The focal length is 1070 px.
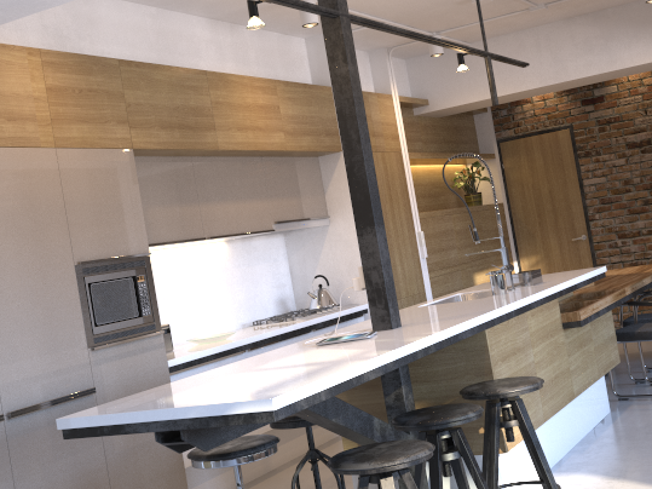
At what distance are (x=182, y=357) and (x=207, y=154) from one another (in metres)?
1.38

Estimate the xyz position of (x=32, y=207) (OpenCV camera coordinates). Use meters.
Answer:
(-1.34, -0.17, 4.86)

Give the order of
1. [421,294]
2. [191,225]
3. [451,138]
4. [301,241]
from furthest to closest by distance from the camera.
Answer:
[451,138], [421,294], [301,241], [191,225]

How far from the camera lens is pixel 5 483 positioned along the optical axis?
4.48 meters

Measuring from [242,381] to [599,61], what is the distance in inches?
240

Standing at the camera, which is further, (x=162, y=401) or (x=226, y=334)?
(x=226, y=334)

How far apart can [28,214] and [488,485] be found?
2.34 meters

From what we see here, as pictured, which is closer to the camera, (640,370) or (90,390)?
(90,390)

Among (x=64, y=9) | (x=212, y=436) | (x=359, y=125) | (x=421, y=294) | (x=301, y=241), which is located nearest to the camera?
(x=212, y=436)

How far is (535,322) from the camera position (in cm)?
542

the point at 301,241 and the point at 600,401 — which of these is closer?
the point at 600,401

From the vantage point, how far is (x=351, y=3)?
699 centimetres

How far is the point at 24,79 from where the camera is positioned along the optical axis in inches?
194

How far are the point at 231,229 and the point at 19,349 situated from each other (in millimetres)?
2242

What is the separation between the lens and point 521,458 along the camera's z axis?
518 centimetres

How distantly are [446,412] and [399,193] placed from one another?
15.5 feet

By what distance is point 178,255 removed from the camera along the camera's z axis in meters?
6.85

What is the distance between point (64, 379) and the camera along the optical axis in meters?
4.88

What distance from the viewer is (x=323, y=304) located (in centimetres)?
767

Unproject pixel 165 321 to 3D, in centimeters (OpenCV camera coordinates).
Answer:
(-100, 47, 662)

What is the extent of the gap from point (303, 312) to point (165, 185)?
1716mm

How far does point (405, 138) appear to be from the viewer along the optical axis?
935cm

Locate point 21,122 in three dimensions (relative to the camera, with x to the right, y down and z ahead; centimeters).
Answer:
(-140, -56, 488)
